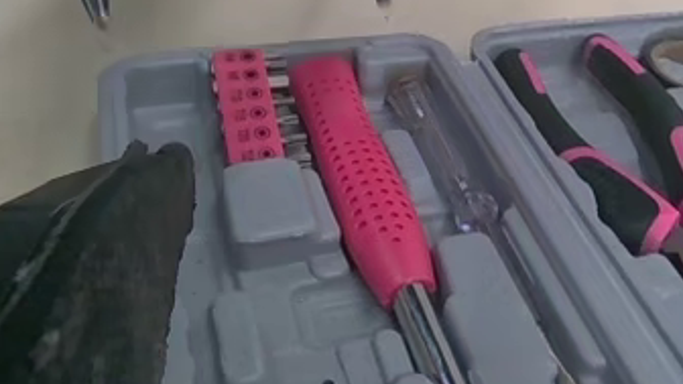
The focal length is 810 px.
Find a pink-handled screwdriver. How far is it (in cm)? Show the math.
Position in the image: (385, 238)
Edge pixels: (365, 280), (430, 251)
Apparent size = √((430 - 365)² + (280 - 251)²) = 71 px
Real size ≈ 1.8 cm
Distance from the camera = focal length · real size / apparent size = 810 · 1.8 / 71 = 20.5 cm
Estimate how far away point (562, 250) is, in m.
0.216
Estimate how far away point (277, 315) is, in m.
0.196
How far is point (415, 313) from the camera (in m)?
0.198
